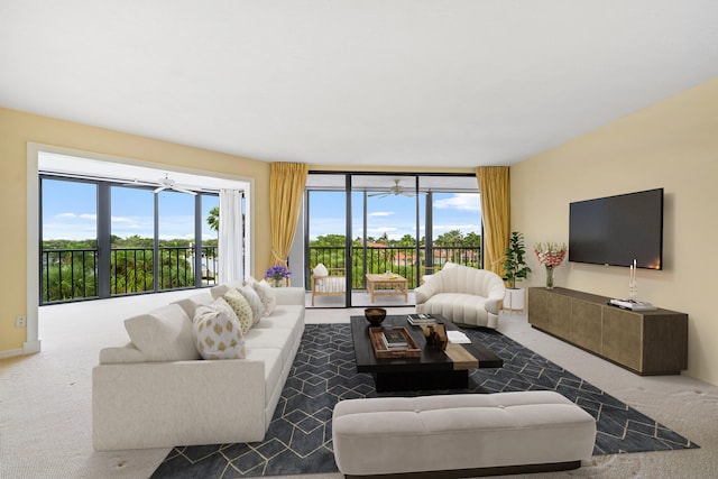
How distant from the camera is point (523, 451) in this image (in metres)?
1.63

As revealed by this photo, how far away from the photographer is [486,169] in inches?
232

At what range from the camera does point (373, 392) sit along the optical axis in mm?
2666

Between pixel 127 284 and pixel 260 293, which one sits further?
pixel 127 284

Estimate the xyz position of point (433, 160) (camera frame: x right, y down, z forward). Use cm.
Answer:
(122, -129, 543)

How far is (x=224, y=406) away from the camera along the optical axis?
1.95 m

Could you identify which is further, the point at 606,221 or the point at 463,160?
the point at 463,160

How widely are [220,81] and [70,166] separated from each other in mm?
3755

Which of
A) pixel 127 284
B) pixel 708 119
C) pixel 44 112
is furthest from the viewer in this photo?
pixel 127 284

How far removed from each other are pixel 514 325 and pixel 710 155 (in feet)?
9.20

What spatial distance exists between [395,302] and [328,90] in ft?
14.1

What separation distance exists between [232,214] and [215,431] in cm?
551

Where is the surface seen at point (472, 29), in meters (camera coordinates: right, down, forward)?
(0.70, -1.30, 2.04)

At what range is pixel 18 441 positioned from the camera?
6.66 feet

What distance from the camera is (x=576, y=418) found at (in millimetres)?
1670

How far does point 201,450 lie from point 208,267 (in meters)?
6.51

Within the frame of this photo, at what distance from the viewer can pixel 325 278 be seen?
601cm

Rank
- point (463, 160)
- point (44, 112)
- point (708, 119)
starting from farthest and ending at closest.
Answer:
point (463, 160) → point (44, 112) → point (708, 119)

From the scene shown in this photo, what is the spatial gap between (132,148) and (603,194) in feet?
19.1

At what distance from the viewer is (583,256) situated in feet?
13.6

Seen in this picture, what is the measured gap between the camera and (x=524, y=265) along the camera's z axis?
5574 millimetres

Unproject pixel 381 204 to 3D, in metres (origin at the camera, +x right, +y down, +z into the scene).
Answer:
(0.53, -0.80, 7.56)

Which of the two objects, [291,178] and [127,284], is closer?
[291,178]
